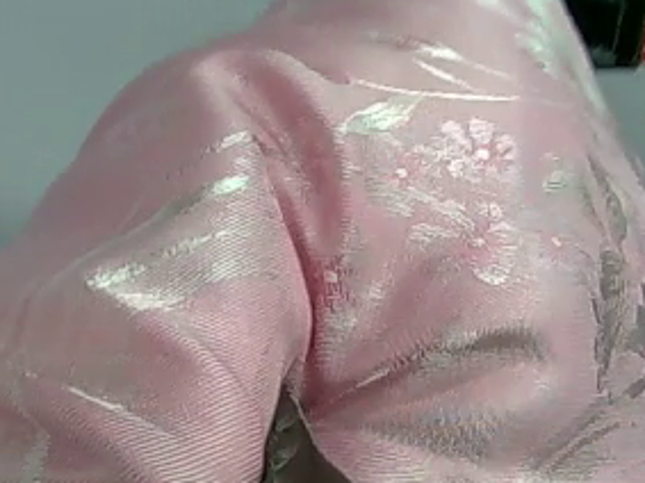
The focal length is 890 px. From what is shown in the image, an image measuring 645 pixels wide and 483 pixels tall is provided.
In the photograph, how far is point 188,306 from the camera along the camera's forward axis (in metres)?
0.107

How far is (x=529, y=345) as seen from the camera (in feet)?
0.484

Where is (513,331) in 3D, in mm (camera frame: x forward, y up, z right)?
(145, -15, 30)

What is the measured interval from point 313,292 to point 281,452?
29 millimetres

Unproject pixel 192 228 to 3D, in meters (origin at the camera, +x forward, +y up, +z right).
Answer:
(0.119, 0.002, -0.018)

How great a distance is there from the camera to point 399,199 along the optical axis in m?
0.146

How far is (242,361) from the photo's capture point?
0.347 ft

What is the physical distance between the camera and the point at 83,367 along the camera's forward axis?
101 mm

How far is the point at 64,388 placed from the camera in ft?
0.324

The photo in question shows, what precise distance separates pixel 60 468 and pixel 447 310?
67mm

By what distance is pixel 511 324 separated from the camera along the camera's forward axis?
0.477ft

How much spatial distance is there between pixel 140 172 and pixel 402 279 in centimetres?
4.3

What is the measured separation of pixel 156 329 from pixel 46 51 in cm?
77.7

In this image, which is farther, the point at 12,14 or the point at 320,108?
the point at 12,14

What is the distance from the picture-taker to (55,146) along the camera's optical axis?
867 mm

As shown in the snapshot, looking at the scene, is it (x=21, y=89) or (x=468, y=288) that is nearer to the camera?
(x=468, y=288)

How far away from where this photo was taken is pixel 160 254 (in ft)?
0.374

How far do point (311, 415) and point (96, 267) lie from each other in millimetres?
36

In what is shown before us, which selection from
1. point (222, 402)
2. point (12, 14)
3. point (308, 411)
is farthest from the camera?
point (12, 14)

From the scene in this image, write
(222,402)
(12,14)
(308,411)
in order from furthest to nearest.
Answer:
1. (12,14)
2. (308,411)
3. (222,402)

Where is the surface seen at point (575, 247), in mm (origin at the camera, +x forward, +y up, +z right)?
(172, -1, 47)
